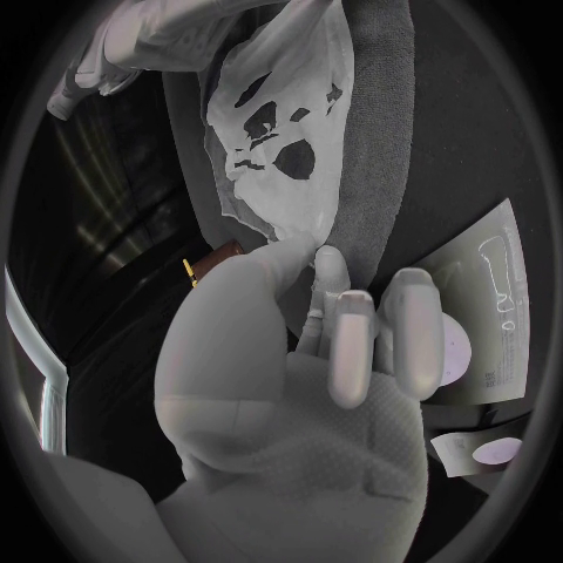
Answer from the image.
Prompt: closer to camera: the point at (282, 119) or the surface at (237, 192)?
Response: The point at (282, 119)

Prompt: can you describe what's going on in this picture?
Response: a pale gloved-looking hand or gripper is reaching up toward a thin, whitish sheet with several ragged holes in it, lying on a grey textured surface. a couple of printed cards or labels with pale purple ovals sit off to the right. the whole view is round and dark at the edges, and almost all of it is grey.

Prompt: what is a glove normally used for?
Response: it's worn to cover and protect the hand.

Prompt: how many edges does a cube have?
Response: 12 edges

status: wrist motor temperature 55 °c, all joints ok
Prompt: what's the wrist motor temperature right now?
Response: 55 °c

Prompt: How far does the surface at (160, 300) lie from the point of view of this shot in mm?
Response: 945 millimeters

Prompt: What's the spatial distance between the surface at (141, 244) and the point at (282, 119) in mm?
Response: 1254 millimeters

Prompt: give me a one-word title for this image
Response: grasping

